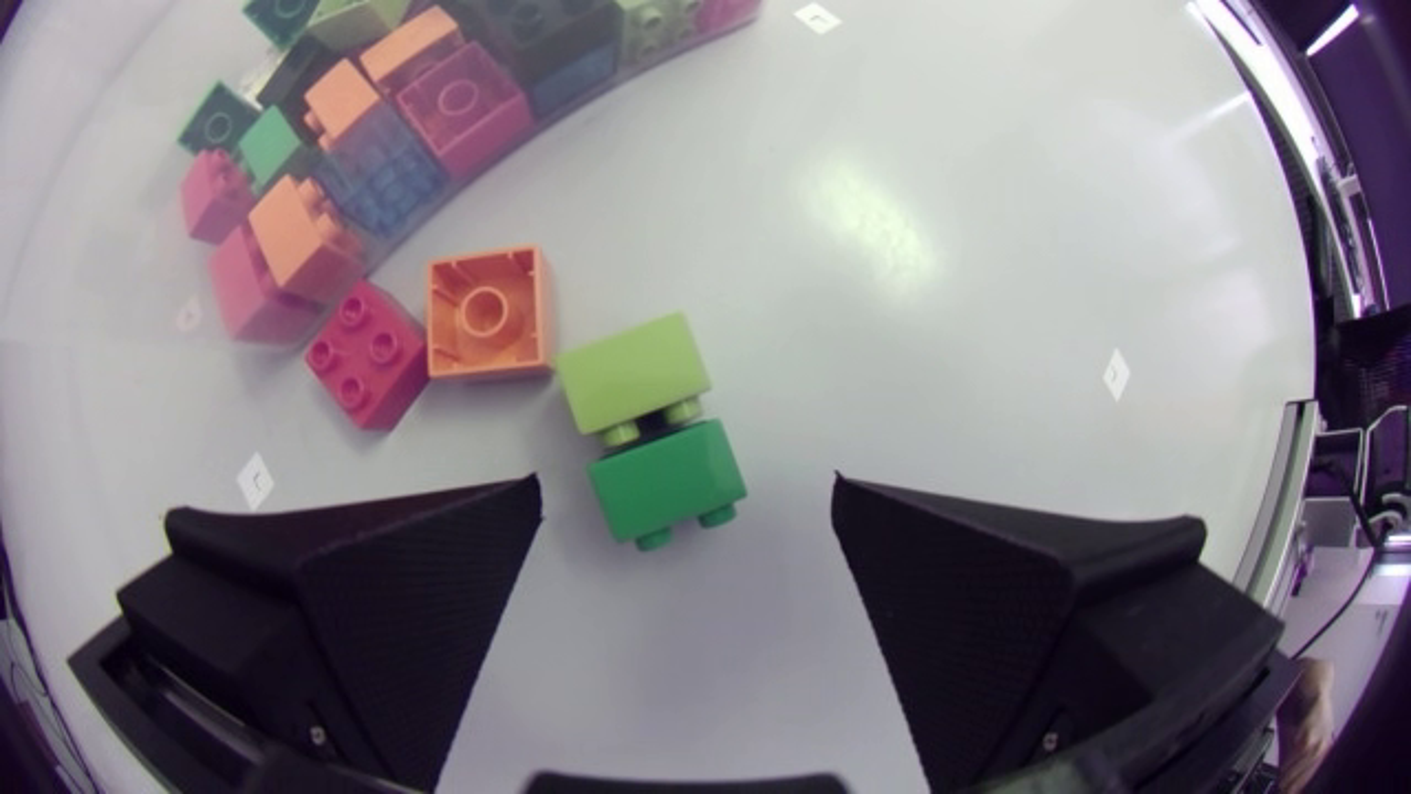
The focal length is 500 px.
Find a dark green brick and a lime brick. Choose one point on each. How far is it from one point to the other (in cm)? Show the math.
Dark green brick: pixel (669, 479), depth ~ 10.8 cm
Lime brick: pixel (636, 369), depth ~ 11.1 cm
Offset across the image ~ 2.5 cm
Depth offset = 11.1 - 10.8 = 0.3 cm
Total distance = sqrt(offset across the image**2 + depth offset**2) = sqrt(2.5**2 + 0.3**2) = 2.5 cm
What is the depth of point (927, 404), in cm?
14.6
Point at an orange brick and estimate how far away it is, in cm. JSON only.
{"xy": [488, 314], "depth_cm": 12.6}
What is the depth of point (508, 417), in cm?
13.8
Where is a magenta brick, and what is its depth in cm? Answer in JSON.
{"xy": [367, 351], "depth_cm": 11.9}
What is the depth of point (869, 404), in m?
0.145
